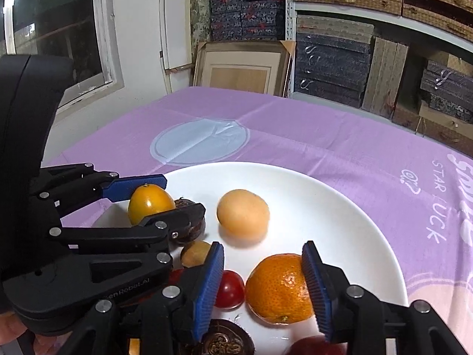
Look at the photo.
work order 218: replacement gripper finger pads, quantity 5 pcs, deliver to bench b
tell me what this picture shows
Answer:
a black gripper with blue-tipped fingers reaches over a white plate of round fruit on a purple cloth.
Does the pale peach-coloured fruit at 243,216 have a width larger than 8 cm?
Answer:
no
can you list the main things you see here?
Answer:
gripper, white plate, assorted fruit, purple tablecloth, window, wooden frame
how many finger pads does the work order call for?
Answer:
5 pcs
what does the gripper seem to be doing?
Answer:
it seems to be handling the fruit on a plate.
